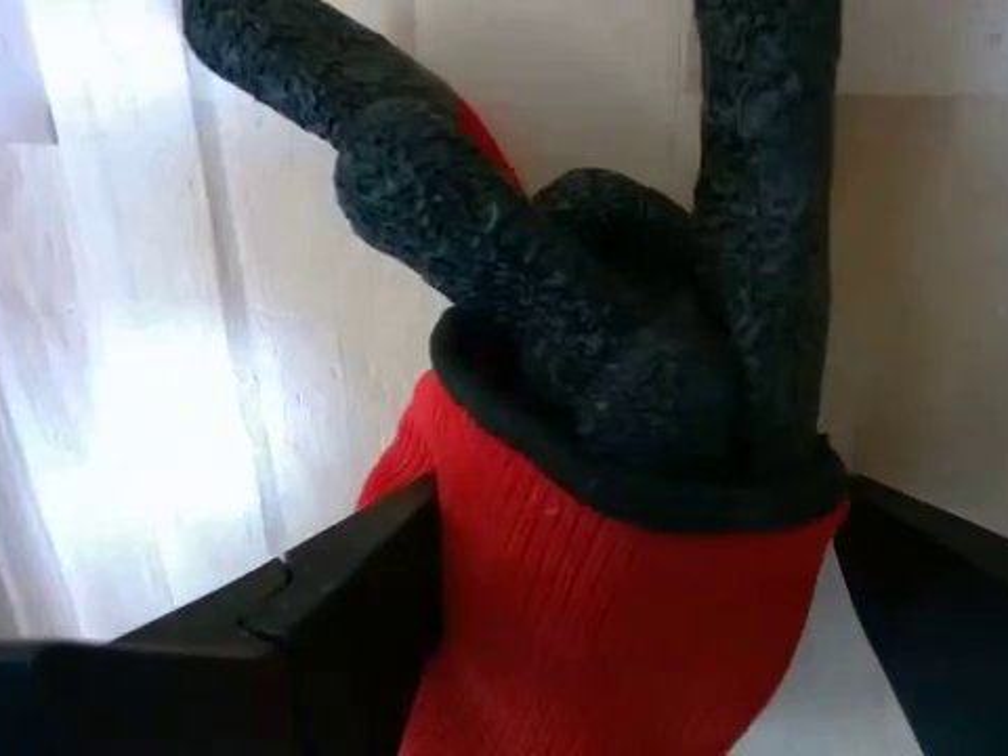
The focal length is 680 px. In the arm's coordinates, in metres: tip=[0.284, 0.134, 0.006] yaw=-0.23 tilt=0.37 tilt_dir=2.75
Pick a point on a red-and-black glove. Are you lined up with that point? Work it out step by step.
Red-and-black glove: at (603, 423)
Where the gripper would land: (650, 502)
Offset right in the image ≈ 0.003 m
Offset up in the image ≈ 0.024 m
Image right, in the arm's axes = (cos(yaw), sin(yaw)) = (cos(-0.23), sin(-0.23)) = (0.974, -0.228)
Image up, in the arm's axes = (-sin(yaw), cos(yaw)) = (0.228, 0.974)
Move = offset right · image right + offset up · image up = 0.003 · (0.974, -0.228) + 0.024 · (0.228, 0.974) = (0.008, 0.023) m
Target = tip + move = (0.284, 0.134) + (0.008, 0.023) = (0.292, 0.157) m
Length of the move = √(0.008² + 0.023²) = 0.024 m
Lined up (within 0.02 m)? 0.024 ≥ 0.02, so no
